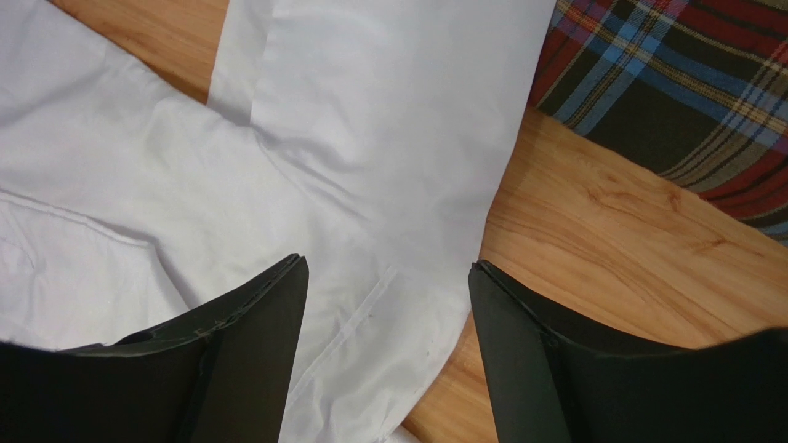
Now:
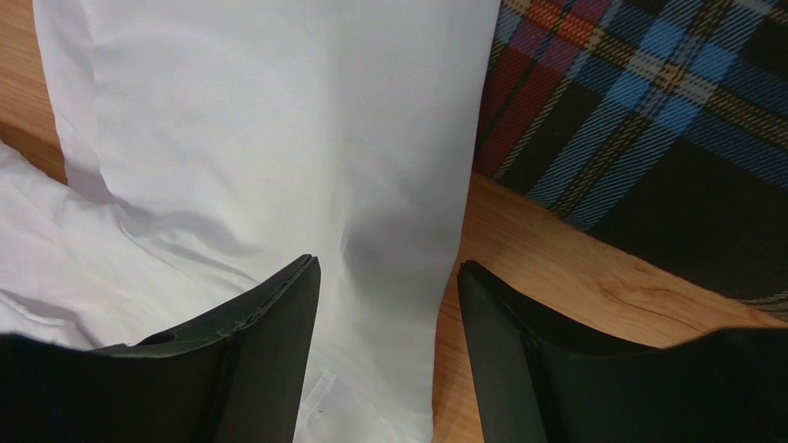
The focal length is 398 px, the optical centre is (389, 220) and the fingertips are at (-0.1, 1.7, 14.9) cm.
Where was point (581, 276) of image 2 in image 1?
[577, 186]
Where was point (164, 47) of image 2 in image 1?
[329, 20]
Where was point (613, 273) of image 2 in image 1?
[596, 183]
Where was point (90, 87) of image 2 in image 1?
[262, 43]
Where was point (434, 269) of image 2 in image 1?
[483, 192]
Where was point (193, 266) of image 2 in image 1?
[304, 177]
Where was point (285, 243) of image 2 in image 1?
[380, 163]
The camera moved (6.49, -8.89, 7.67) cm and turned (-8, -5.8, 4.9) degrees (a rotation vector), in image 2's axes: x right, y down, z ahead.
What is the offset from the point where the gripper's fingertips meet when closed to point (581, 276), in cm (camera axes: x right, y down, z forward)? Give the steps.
Same point in image 1: (577, 186)
Lens distortion: small
With the camera's turn undone = (577, 186) rotated by (8, 5.8, -4.9) degrees = (628, 106)
Shift in y = 106 − 276 = -170 px
Pixels from centre = 106 − 220 = -114 px
Depth = (focal length × move down − pixels from centre × move ahead) ÷ shift = (398 × (-8.89) − (-114) × 7.67) ÷ (-170) = (-3538.22 − (-874.38)) ÷ (-170) = -2663.84 ÷ (-170) = 15.7 cm
Right of the camera = (x − centre x) × depth ÷ focal length = (581 − 389) × 15.7 ÷ 398 = 7.6 cm
Down from the camera = (y − centre y) × depth ÷ focal length = (276 − 220) × 15.7 ÷ 398 = 2.2 cm
Offset = (right, down, depth) − fingertips = (7.6, 2.2, 15.7) − (-0.1, 1.7, 14.9) = (7.7, 0.5, 0.8) cm
Between the fingers? no
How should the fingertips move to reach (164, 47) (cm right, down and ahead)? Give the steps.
Same point in image 1: (329, 20)
Lens distortion: small
With the camera's turn undone = (329, 20) rotated by (8, 5.8, -4.9) degrees = (346, -47)
Shift in x = 346 − 164 = 182 px
Pixels from centre = 346 − 389 = -43 px
Depth = (focal length × move right − pixels from centre × move ahead) ÷ shift = (398 × 6.49 − (-43) × 7.67) ÷ 182 = (2583.02 − (-329.81)) ÷ 182 = 2912.83 ÷ 182 = 16.0 cm
Right of the camera ≈ -9.2 cm
Down from the camera ≈ -7.0 cm
Offset = (right, down, depth) − fingertips = (-9.2, -7.0, 16.0) − (-0.1, 1.7, 14.9) = (-9.1, -8.7, 1.1) cm
Between the fingers? no
